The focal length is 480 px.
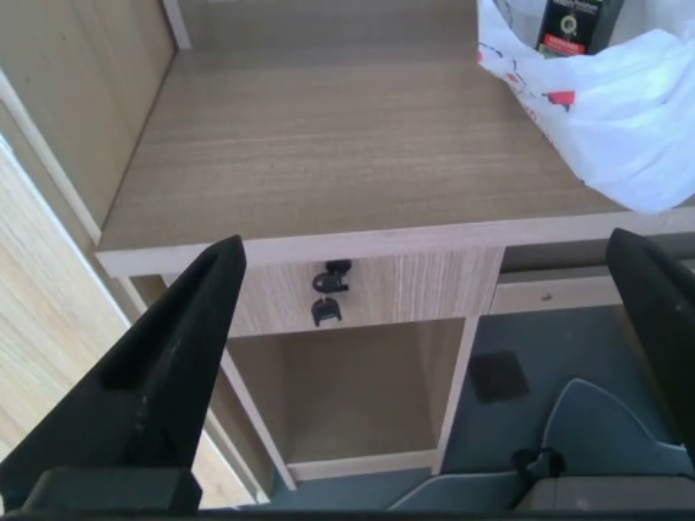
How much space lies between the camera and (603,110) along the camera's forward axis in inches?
12.12

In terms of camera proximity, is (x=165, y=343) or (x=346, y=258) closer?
(x=165, y=343)

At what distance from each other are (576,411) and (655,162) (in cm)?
76.7

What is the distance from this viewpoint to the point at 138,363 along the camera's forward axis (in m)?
0.092

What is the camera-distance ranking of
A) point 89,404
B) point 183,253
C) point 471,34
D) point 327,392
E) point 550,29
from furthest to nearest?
point 327,392, point 471,34, point 550,29, point 183,253, point 89,404

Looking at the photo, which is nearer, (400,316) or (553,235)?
(553,235)

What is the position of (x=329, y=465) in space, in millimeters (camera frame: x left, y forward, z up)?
(30, 820, -361)

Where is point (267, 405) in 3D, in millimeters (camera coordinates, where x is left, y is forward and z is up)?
(113, 676, -209)

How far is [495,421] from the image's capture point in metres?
0.934

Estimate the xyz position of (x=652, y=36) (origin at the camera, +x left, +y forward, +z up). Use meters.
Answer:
(-0.201, 0.298, 0.148)

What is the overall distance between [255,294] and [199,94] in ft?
0.734

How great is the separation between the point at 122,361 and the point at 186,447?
22 mm

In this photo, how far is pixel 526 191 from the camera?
376 millimetres

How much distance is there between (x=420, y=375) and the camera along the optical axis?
2.887 feet

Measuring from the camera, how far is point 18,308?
1.284 ft

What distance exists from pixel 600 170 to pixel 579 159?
1.6cm

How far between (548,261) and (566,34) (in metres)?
0.218

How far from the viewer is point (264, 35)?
0.579 metres

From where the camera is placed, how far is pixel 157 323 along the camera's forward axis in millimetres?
99

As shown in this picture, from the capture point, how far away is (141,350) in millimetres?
94

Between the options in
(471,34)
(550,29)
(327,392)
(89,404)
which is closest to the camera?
(89,404)

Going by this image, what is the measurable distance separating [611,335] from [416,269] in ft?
2.797
